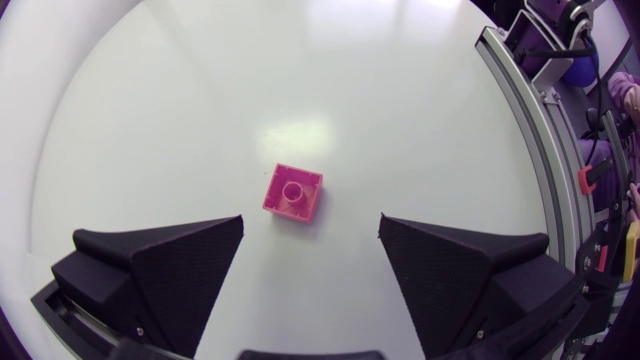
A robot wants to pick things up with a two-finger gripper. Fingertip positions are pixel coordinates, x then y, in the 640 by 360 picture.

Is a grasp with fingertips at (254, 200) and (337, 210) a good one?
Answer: Yes

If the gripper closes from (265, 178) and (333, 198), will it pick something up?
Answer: Yes

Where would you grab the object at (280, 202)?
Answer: [[260, 187], [333, 207]]

